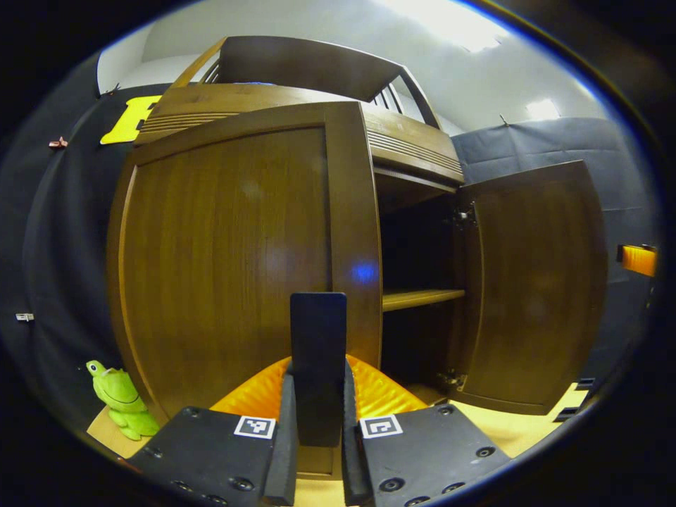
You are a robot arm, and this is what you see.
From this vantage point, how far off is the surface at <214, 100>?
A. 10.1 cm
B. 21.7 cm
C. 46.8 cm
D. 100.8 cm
B. 21.7 cm
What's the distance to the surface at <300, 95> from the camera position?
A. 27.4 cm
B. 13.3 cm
A. 27.4 cm
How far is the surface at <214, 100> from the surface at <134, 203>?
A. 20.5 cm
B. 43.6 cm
A. 20.5 cm
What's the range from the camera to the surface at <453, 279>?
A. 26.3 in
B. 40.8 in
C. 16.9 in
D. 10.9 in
C. 16.9 in
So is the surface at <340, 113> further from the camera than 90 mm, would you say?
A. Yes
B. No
A. Yes
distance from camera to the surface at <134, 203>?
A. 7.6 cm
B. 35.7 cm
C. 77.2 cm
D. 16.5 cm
D. 16.5 cm
